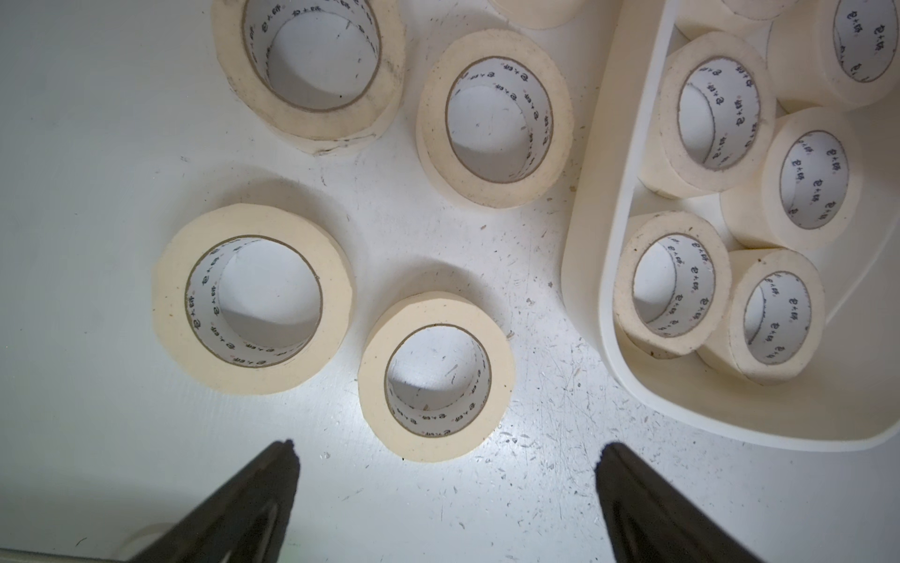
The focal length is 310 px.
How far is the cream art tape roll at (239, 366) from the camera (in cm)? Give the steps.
Actual span ≈ 11.4 cm
Opposite edges: (248, 394), (257, 205)
Span in pixels = √((257 − 248)² + (394 − 205)²) = 189 px
Distance from the camera = focal length × actual span / span in pixels = 310 × 11.4 / 189 = 18.7 cm
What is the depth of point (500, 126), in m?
0.257
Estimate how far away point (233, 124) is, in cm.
22.0
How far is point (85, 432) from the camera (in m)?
0.219
